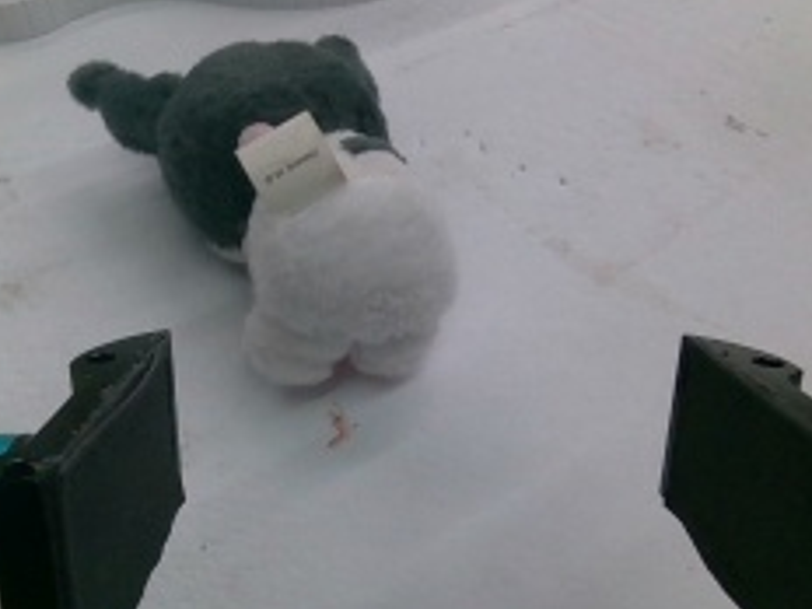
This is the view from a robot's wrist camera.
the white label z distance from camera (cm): 16
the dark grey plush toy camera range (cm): 20
